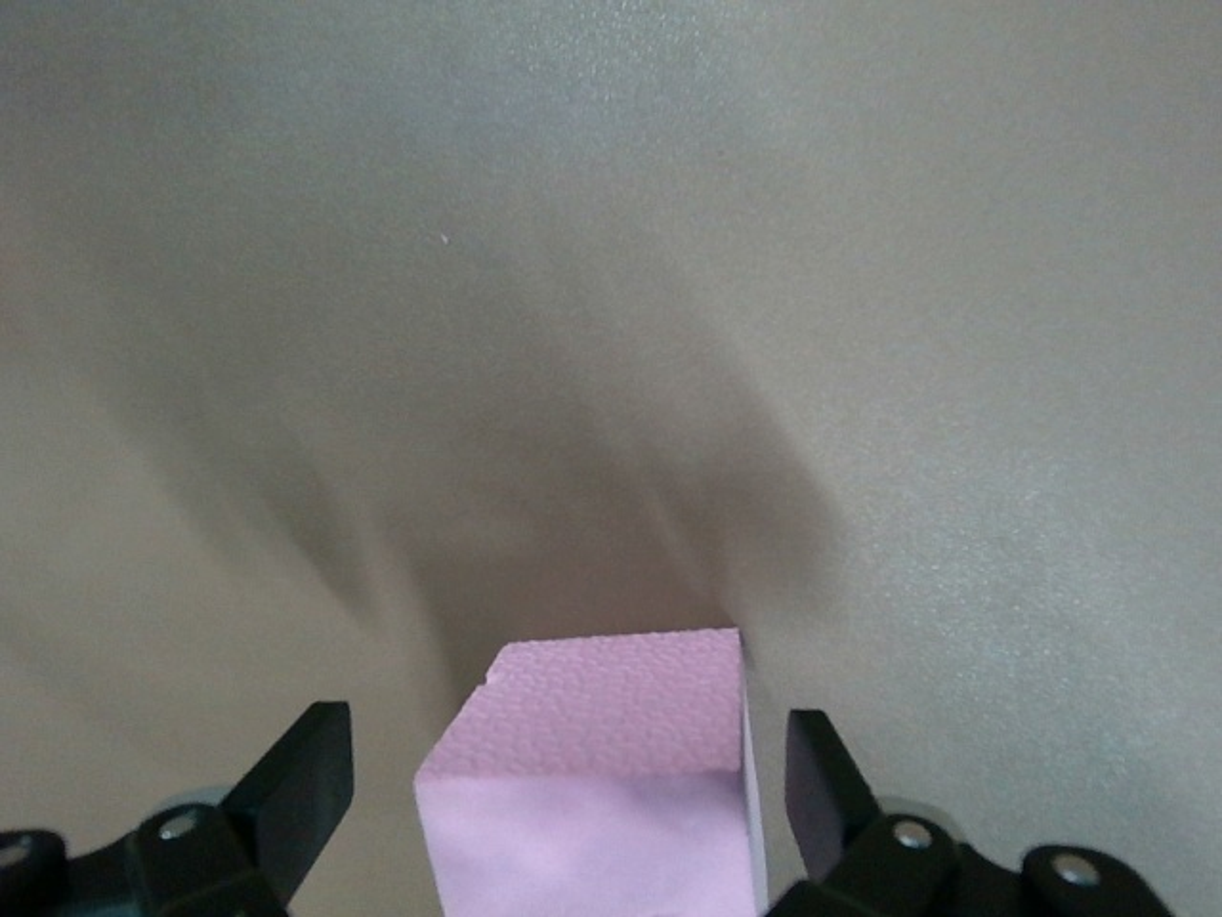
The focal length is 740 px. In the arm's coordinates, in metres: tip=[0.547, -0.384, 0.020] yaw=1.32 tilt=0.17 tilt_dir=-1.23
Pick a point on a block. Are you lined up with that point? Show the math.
Block: at (594, 784)
Spot straight below the gripper: (570, 746)
Error right in the picture ≈ 0.012 m
Error up in the picture ≈ 0.013 m, after correcting for the viewing angle (in raw pixels, the point is below the landing spot)
Picture right, in the arm's axes = (cos(yaw), sin(yaw)) = (cos(1.32), sin(1.32)) = (0.248, 0.969)
Picture up, in the arm's axes = (-sin(yaw), cos(yaw)) = (-0.969, 0.248)
Move = error right × picture right + error up × picture up = 0.012 × (0.248, 0.969) + 0.013 × (-0.969, 0.248) = (-0.010, 0.015) m
Target = tip + move = (0.547, -0.384) + (-0.010, 0.015) = (0.537, -0.369) m
Length of the move = √((-0.010)² + 0.015²) = 0.018 m
Lined up (within 0.02 m)? 0.018 < 0.02, so yes
